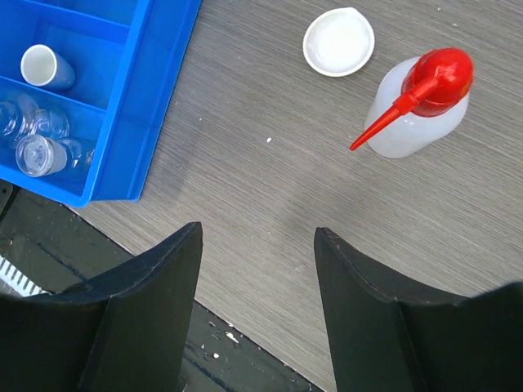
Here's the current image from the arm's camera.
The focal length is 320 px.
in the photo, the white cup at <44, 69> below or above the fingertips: Above
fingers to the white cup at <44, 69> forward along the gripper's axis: 24.5 cm
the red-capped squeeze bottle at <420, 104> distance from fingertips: 12.3 cm
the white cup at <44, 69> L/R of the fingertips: Left
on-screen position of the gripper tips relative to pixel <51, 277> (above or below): Above
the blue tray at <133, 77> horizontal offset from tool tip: Left: 11.5 cm
